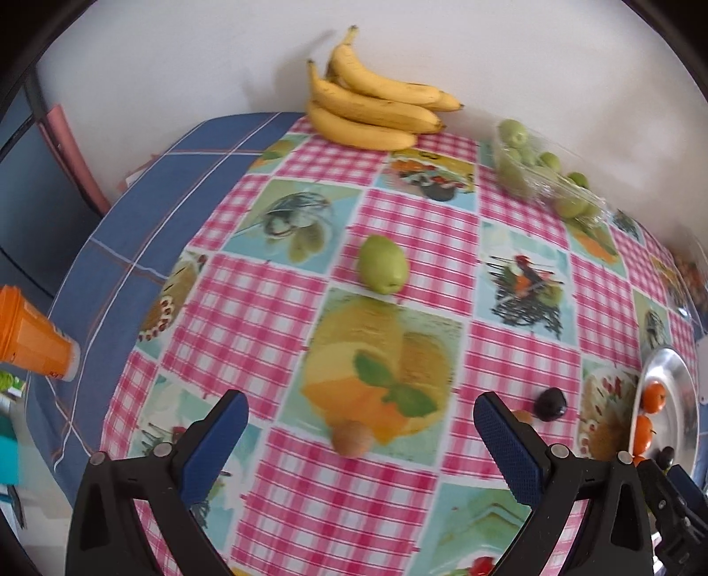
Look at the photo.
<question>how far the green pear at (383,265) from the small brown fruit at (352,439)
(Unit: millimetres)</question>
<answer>Approximately 122 mm.</answer>
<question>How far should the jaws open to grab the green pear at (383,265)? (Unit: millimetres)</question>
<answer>Best guess: 43 mm.</answer>
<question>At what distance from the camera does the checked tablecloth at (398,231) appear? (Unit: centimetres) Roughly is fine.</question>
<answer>The camera is 26 cm from the checked tablecloth at (398,231).</answer>
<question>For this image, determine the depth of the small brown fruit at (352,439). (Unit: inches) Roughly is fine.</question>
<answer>Approximately 6 in.</answer>
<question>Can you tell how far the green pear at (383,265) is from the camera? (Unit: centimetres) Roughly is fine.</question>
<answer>Looks like 20 cm.</answer>
